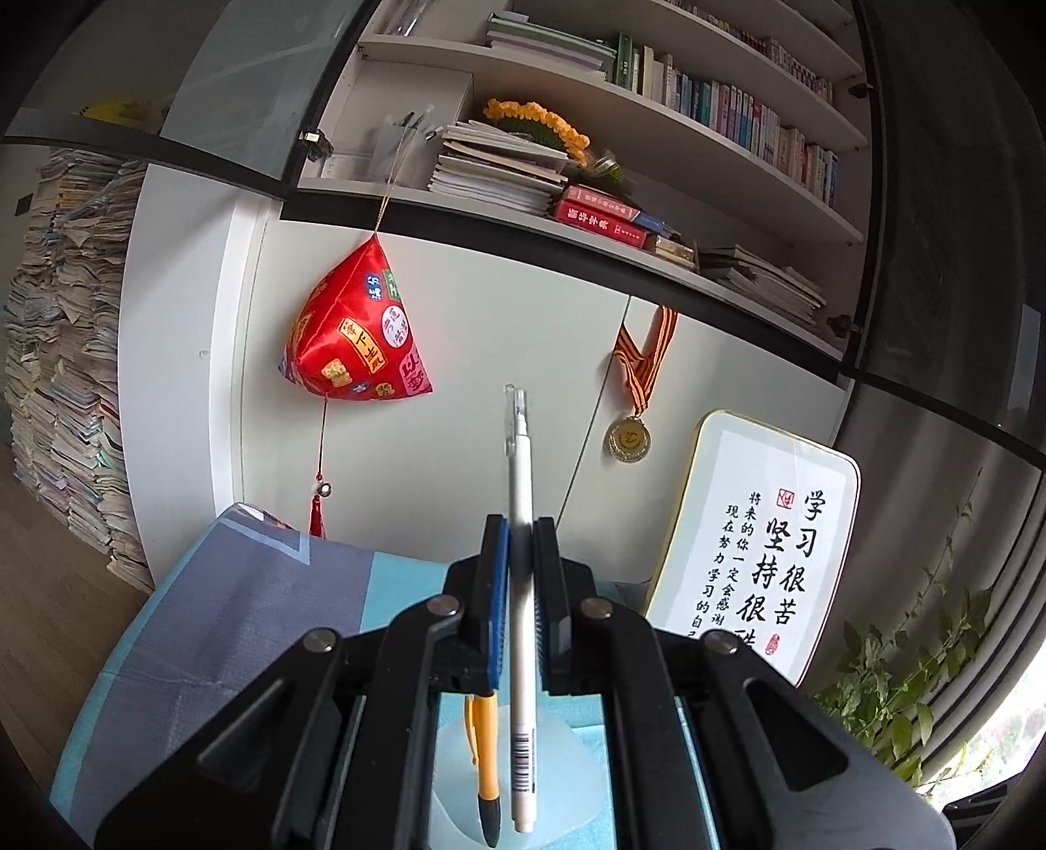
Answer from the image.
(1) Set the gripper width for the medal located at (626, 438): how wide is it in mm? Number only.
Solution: 65
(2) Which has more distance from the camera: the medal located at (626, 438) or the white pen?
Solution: medal
